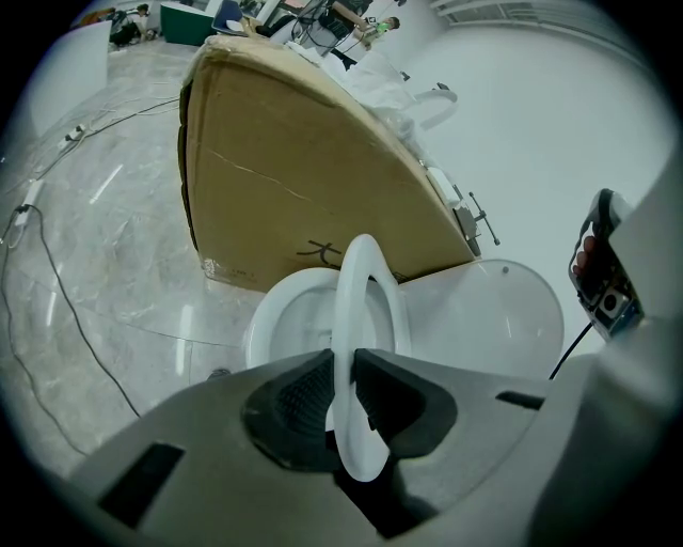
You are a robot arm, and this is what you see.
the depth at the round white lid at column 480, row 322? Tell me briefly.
311 mm, roughly.
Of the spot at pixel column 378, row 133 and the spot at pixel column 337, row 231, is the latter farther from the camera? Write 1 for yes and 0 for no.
1
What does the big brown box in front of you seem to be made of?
cardboard
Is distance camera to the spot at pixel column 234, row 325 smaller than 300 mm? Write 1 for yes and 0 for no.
0
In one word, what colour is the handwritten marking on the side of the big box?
black
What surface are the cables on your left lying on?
a shiny grey floor
